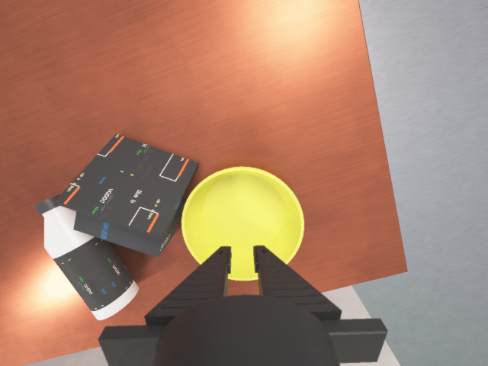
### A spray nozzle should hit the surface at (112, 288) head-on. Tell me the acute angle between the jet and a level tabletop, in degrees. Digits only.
39

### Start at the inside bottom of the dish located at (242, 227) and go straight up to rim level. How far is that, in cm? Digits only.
4.4

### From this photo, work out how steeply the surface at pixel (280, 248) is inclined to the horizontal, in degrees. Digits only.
71

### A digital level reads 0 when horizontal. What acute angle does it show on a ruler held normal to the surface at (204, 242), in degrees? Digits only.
21

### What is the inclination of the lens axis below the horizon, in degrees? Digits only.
76

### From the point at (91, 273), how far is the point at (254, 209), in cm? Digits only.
21.8

